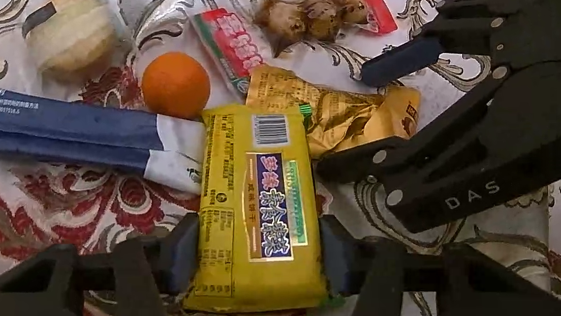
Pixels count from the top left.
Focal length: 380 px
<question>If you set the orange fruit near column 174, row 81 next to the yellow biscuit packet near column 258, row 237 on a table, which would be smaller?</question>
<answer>the orange fruit</answer>
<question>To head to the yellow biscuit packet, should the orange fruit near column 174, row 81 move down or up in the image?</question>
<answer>down</answer>
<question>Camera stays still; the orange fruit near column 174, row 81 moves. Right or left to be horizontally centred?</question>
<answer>right</answer>
